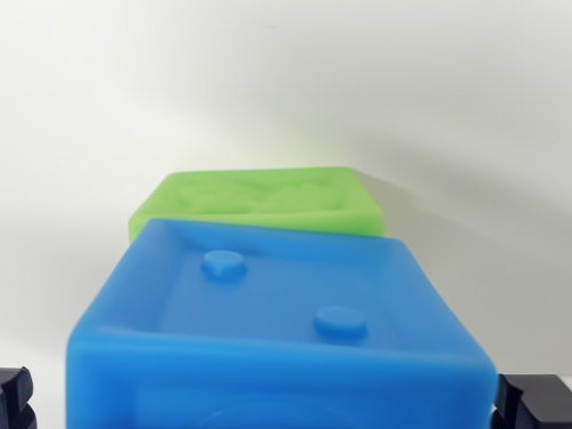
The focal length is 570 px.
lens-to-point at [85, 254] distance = 173 mm
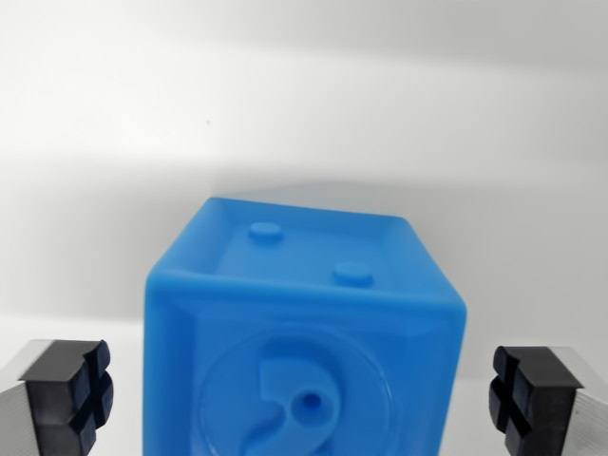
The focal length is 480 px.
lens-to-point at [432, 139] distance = 123 mm
